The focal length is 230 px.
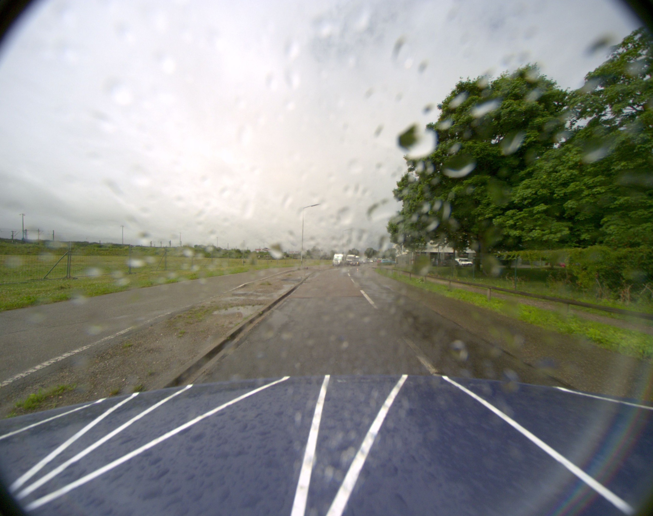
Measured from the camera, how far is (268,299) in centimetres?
929

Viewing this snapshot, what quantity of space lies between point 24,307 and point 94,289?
11.0 ft

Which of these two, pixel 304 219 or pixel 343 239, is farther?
pixel 343 239

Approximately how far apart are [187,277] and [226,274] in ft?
10.9

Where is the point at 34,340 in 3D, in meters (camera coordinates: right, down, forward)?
(-5.32, 1.44, 4.17)

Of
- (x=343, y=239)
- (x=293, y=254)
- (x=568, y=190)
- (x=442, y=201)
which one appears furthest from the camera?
(x=343, y=239)

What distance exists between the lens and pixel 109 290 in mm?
8869

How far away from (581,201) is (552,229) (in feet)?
5.56

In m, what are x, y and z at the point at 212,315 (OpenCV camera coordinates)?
(-3.30, 1.58, 6.56)

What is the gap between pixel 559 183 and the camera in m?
10.3

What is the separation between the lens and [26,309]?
19.3ft

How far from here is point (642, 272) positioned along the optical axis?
8377 millimetres

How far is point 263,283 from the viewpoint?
1418 centimetres

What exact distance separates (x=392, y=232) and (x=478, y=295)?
518 inches

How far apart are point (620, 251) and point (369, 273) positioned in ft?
54.8

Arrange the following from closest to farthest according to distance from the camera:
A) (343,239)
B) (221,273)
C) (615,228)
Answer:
1. (615,228)
2. (221,273)
3. (343,239)

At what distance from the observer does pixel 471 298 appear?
351 inches

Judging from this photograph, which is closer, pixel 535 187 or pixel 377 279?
pixel 535 187

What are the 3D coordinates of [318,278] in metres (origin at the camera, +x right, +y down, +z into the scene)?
(-0.79, 1.49, 19.39)

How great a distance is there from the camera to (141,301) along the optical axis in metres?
7.64

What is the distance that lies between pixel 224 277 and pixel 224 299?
7755mm

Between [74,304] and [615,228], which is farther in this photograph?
[615,228]

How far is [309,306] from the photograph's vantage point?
26.3 ft
